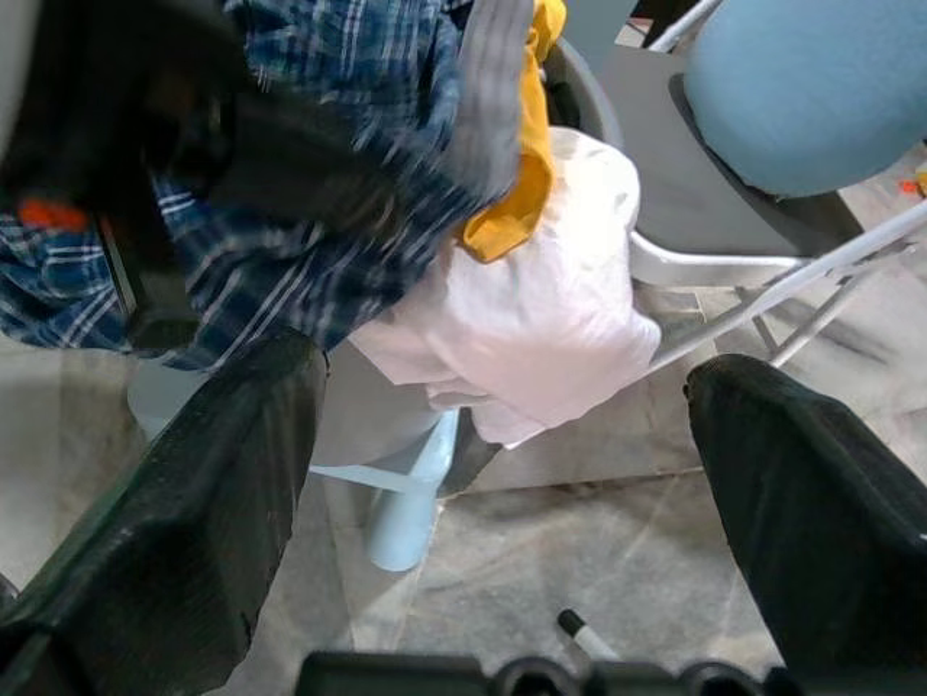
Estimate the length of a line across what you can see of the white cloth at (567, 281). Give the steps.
Actual span ≈ 15.4 cm
Endpoints: (445, 408), (636, 210)
Span in the image = √((636 − 445)² + (408 − 210)²) = 275 px
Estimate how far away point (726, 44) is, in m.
0.691
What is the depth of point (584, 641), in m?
0.754
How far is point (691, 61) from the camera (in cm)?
73.5
